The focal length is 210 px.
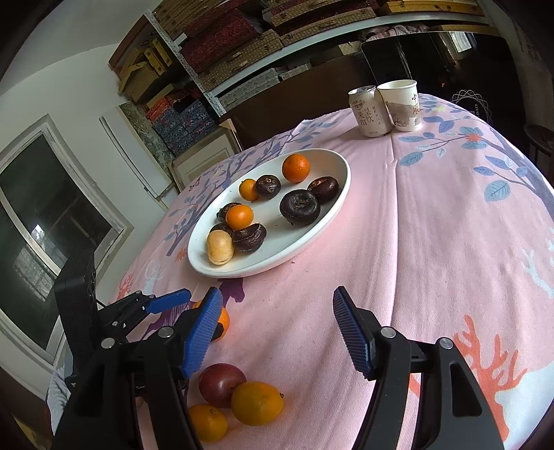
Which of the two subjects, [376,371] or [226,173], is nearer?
[376,371]

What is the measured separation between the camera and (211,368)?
0.144m

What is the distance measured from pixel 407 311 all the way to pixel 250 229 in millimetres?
194

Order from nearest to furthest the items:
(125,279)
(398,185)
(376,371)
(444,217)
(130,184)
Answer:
(376,371) → (444,217) → (398,185) → (125,279) → (130,184)

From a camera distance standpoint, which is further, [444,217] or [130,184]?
[130,184]

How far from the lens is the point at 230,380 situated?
0.137 m

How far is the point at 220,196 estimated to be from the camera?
0.386 meters

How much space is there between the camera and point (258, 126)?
44.76 inches

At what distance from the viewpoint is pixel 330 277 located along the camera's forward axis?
0.191 metres

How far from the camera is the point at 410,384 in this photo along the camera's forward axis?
9.2 cm

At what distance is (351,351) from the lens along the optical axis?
79 millimetres

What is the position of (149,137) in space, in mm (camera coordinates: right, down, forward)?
(-1014, -772, 1323)

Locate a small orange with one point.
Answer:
[207,422]

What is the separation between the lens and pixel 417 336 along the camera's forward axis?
0.365 feet

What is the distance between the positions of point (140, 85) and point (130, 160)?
60.3 cm

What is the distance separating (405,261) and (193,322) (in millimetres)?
163

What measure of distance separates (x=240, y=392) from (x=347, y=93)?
1.190 metres

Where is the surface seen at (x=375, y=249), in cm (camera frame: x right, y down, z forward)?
(8.9, 1.2, 18.3)
